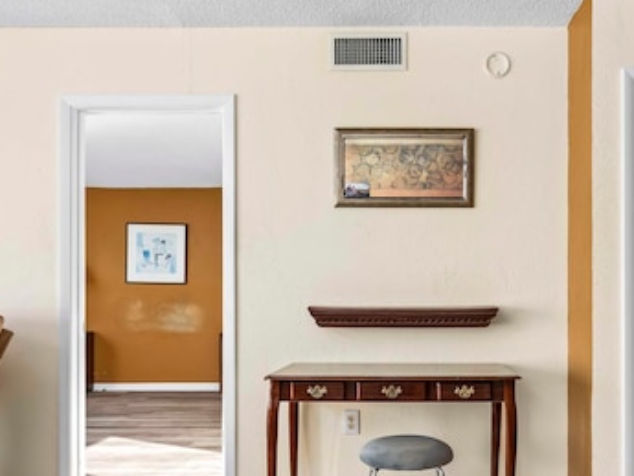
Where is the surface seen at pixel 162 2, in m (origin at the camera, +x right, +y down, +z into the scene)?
(-0.70, -1.09, 3.43)

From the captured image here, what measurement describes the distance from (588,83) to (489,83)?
1.84 ft

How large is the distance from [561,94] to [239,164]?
1.67m

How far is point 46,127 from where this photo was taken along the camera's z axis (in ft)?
12.4

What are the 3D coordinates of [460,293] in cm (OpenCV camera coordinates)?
(73, 28, 337)

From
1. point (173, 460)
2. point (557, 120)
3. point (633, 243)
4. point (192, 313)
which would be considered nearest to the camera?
point (633, 243)

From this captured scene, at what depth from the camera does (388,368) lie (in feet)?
10.1

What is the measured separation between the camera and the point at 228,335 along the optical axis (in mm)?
3513

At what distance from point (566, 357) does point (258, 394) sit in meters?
1.58

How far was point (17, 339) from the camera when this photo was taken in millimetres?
3689

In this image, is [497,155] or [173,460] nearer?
[497,155]

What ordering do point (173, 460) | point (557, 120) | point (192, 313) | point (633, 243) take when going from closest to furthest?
point (633, 243) → point (557, 120) → point (173, 460) → point (192, 313)

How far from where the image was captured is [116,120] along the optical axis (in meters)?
5.81

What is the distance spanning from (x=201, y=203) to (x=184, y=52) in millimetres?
5020

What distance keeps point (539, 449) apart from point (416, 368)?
83 cm

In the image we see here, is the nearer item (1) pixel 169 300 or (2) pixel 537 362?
(2) pixel 537 362

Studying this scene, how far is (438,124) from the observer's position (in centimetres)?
346

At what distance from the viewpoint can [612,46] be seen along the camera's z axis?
9.74ft

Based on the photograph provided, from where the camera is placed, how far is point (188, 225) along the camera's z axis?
8626mm

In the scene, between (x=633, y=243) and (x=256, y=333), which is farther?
(x=256, y=333)

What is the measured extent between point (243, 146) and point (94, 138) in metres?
3.27

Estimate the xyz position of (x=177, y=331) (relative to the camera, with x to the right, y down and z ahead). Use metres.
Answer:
(-1.65, 1.14, 8.45)

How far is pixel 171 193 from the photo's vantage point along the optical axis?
28.5ft
